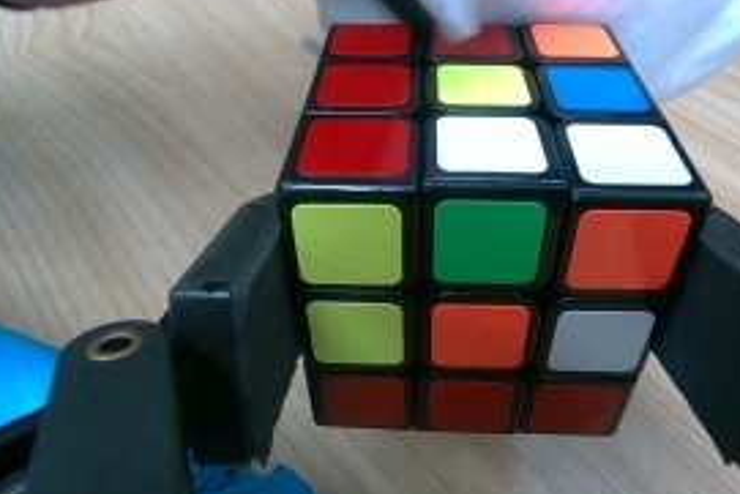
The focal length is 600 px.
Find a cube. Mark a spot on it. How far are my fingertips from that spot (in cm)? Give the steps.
Where the fingertips would meet: at (461, 241), depth ≈ 11.2 cm
Cube: at (487, 238), depth ≈ 7.5 cm
Forward = object depth - fingertip depth = 7.5 - 11.2 = -3.7 cm
Right of the fingertips ≈ 0.0 cm
Down from the fingertips ≈ -0.2 cm
Straight-line distance = sqrt(forward^2 + right^2 + down^2) = sqrt((-3.7)^2 + 0.0^2 + (-0.2)^2) = 3.7 cm
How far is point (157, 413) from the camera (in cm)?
5.4
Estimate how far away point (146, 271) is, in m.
0.195
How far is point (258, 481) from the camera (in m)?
0.105
